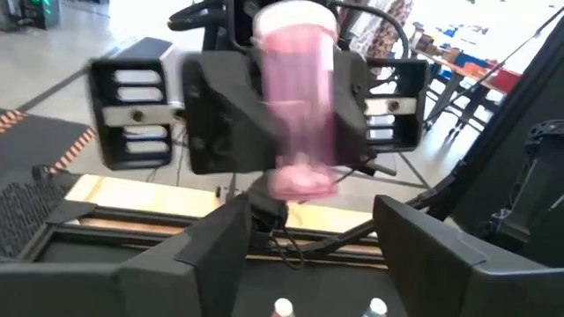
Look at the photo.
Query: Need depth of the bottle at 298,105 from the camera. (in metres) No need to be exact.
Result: 0.09m
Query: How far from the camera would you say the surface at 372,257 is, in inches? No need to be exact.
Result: 26in
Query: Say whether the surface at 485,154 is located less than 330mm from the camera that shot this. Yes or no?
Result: no
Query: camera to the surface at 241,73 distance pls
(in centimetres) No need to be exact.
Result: 13cm
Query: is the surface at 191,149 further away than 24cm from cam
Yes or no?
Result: no
